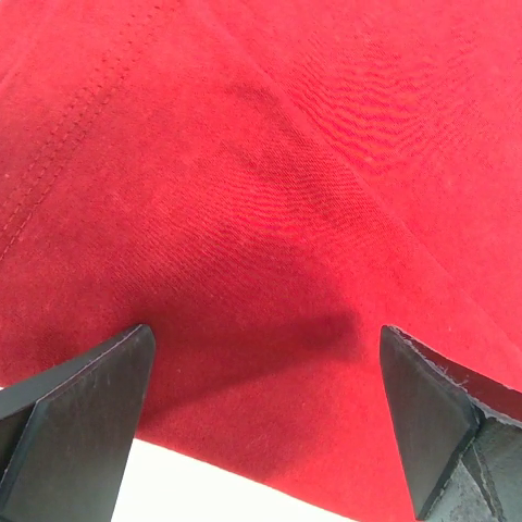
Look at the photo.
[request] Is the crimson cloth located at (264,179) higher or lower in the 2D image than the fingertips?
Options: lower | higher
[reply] higher
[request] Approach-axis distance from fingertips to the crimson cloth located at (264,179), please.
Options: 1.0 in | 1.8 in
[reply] 1.8 in
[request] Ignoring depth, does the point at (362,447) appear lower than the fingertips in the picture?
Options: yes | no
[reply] yes
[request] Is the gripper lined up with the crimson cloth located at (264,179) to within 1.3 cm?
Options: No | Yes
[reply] No
